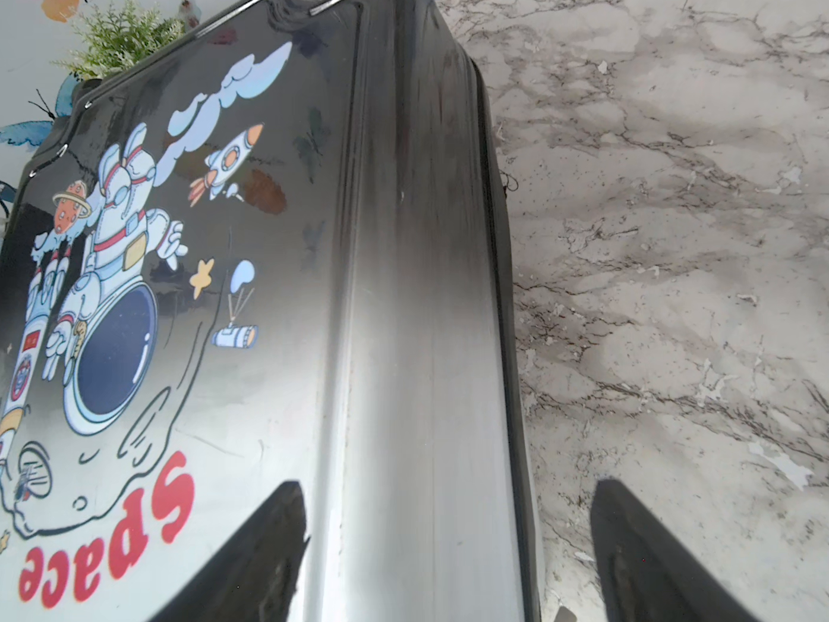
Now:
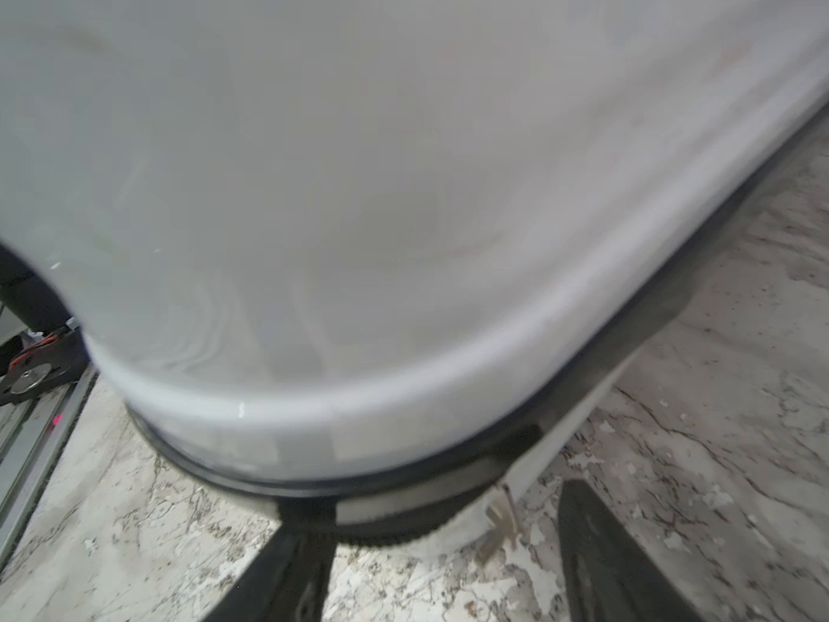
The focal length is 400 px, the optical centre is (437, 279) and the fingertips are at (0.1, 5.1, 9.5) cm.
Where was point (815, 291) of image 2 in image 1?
[563, 152]
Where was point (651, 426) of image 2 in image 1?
[520, 292]
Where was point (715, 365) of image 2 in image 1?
[535, 235]
